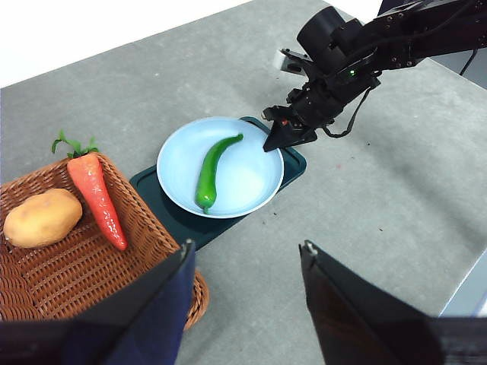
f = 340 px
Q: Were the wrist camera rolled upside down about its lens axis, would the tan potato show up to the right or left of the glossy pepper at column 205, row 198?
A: right
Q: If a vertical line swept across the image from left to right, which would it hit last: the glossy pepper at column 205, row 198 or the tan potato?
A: the glossy pepper
